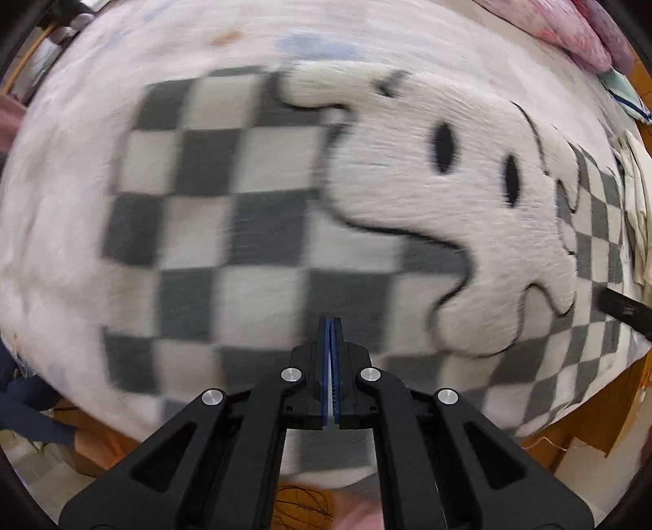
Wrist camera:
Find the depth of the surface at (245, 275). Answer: Approx. 6.3 in
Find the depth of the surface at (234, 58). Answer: Approx. 6.9 in
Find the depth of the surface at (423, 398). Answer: Approx. 2.8 in
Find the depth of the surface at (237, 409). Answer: Approx. 2.7 in
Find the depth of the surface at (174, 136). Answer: Approx. 6.5 in
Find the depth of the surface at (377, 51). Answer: Approx. 7.1 in
